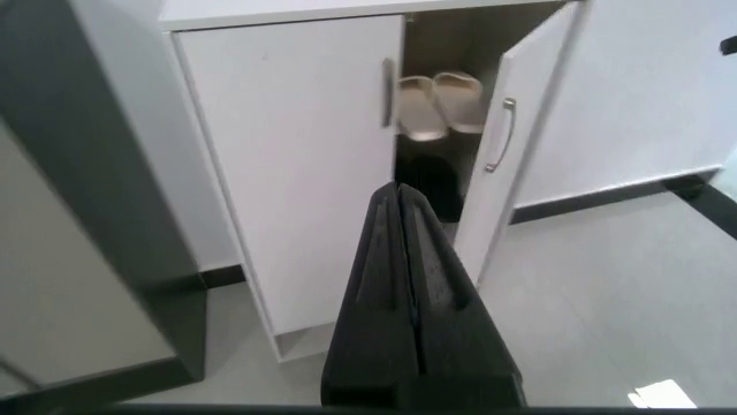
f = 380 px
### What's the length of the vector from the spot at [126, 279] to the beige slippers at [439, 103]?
Approximately 0.574 m

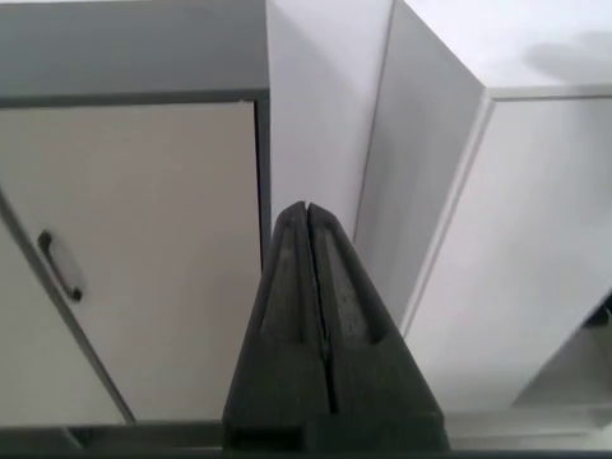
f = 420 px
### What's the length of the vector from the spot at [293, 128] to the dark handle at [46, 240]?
Approximately 0.387 m

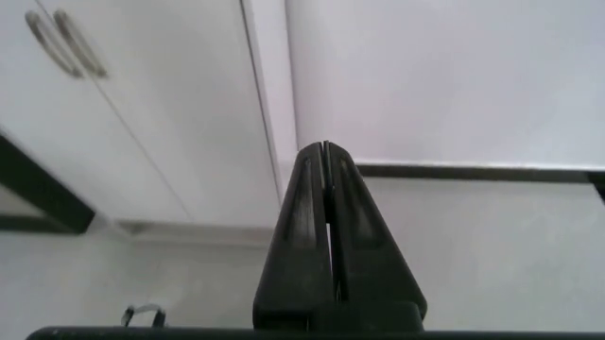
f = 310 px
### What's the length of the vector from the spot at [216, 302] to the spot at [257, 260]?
Approximately 0.156 m

